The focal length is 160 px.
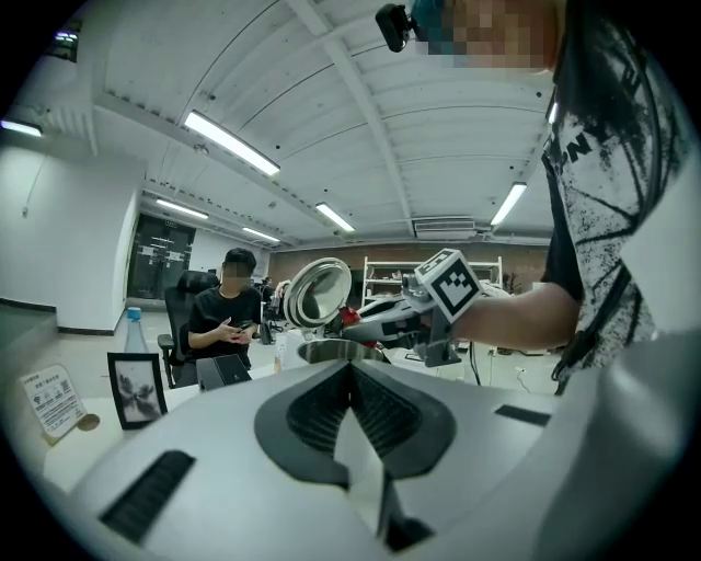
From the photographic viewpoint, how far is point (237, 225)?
4348mm

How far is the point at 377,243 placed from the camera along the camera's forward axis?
14.497ft

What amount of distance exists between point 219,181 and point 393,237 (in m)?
4.168

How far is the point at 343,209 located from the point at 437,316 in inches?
144.01

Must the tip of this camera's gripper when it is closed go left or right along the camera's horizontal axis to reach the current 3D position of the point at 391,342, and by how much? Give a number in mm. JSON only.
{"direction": "right", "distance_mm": 61}

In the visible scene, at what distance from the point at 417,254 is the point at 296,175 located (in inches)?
127.82

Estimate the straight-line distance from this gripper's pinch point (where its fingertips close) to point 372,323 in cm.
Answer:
10.4

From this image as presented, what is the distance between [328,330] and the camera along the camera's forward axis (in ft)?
12.472

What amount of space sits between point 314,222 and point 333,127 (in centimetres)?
253.5

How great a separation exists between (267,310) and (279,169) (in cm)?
302.8

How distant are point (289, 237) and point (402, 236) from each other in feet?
11.514

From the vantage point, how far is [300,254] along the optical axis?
17.861 feet

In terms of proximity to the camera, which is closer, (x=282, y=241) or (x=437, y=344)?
(x=437, y=344)

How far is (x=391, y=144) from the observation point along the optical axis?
1673 millimetres

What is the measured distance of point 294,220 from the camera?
418.0 cm

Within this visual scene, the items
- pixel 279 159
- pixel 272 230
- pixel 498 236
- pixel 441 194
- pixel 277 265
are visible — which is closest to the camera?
pixel 279 159

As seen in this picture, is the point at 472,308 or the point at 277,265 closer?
the point at 472,308

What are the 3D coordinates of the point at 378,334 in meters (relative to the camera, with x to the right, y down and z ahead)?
(0.038, 0.073, 0.211)

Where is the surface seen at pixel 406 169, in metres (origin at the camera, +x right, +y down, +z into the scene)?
(0.832, -1.609, 2.077)

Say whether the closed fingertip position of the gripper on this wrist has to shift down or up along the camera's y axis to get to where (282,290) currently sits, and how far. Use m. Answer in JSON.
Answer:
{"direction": "down", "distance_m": 0.213}

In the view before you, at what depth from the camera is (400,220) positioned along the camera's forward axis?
3.458 meters

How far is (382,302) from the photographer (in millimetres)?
265

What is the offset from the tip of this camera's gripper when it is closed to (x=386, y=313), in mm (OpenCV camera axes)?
(41, -6, 109)

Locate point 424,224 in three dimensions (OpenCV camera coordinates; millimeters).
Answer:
(1645, -1225, 3362)

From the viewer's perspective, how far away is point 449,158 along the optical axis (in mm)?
1703

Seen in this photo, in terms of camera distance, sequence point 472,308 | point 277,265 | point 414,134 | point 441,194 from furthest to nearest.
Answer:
point 277,265 → point 441,194 → point 414,134 → point 472,308

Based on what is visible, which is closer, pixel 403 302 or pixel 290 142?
pixel 403 302
